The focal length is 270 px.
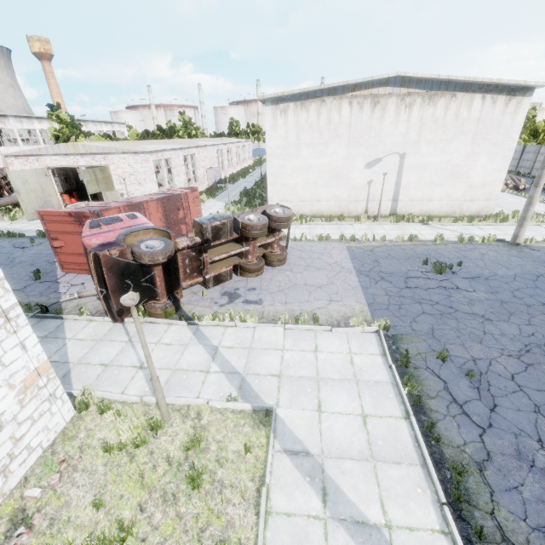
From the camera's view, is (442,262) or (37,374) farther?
(442,262)

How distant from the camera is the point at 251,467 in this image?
17.6 ft

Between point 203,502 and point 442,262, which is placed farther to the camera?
point 442,262

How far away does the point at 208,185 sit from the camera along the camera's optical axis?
36.8 metres

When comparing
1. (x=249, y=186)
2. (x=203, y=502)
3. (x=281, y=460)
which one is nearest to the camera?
(x=203, y=502)

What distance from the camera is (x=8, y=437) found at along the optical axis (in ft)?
16.5

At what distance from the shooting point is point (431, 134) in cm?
1798

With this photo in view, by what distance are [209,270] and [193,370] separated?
4856mm

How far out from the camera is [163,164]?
79.5ft

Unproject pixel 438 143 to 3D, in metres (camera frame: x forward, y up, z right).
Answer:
(18.14, 8.59, 11.08)

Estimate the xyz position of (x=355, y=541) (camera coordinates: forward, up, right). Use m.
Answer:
(4.32, -4.26, 1.32)

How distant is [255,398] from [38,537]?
14.1 ft

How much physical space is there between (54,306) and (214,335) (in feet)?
22.9

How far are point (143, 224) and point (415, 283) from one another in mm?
11189

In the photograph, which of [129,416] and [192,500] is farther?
[129,416]

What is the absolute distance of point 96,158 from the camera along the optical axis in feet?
72.7

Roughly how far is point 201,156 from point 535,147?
144 ft

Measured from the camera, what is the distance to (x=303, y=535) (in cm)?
443

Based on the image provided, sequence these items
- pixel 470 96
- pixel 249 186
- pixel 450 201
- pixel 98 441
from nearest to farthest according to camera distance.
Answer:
1. pixel 98 441
2. pixel 470 96
3. pixel 450 201
4. pixel 249 186

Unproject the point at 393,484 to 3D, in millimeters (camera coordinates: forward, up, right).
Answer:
(5027, -3920, 2239)

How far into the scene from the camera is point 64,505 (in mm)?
4883

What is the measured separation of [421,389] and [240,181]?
122ft

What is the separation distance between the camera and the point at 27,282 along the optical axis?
12773mm
